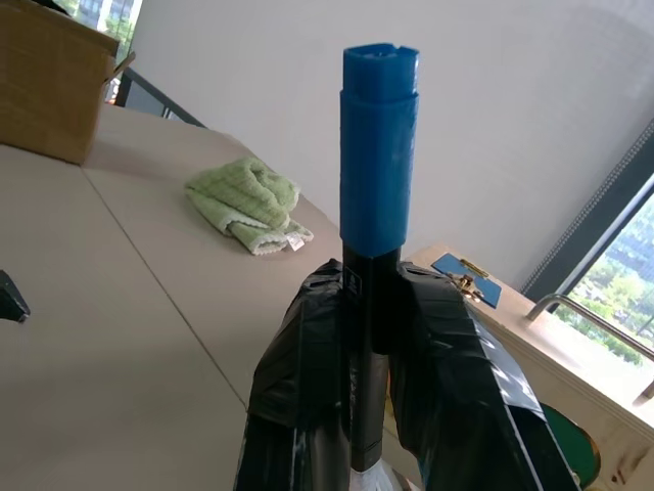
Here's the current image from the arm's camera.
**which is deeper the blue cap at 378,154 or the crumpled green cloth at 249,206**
crumpled green cloth

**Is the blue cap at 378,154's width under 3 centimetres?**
Yep

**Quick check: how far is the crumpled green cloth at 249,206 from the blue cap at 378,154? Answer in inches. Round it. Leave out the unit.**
16

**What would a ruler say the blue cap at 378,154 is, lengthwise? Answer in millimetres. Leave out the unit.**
37

